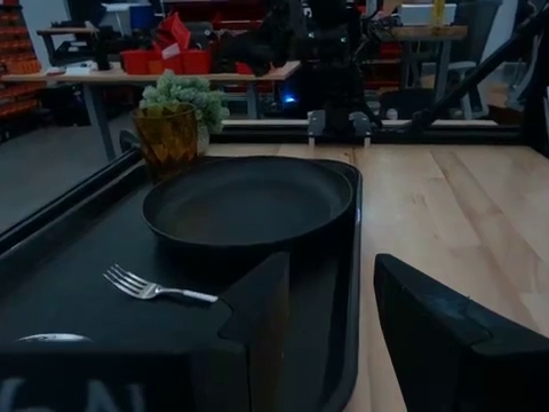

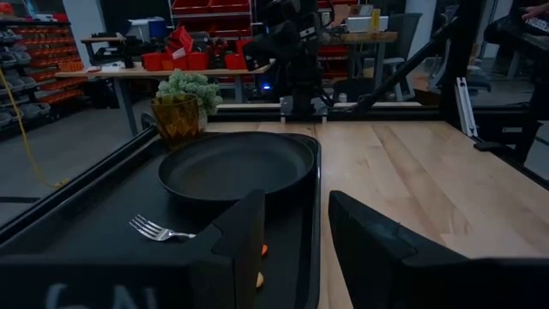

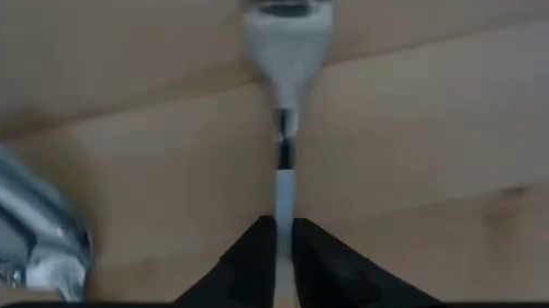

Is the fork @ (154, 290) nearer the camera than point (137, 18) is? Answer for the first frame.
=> Yes.
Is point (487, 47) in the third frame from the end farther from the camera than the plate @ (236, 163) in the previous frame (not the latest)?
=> Yes.
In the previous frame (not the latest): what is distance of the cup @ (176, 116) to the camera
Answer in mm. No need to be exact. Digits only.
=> 545
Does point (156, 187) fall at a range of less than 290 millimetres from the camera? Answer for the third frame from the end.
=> No.
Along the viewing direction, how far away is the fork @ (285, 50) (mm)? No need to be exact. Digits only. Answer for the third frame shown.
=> 96
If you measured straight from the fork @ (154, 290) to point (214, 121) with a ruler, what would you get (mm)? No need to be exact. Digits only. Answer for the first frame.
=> 394
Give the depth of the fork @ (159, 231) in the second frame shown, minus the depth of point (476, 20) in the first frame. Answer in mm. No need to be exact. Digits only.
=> -1662
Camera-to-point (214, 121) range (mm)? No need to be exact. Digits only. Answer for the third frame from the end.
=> 674
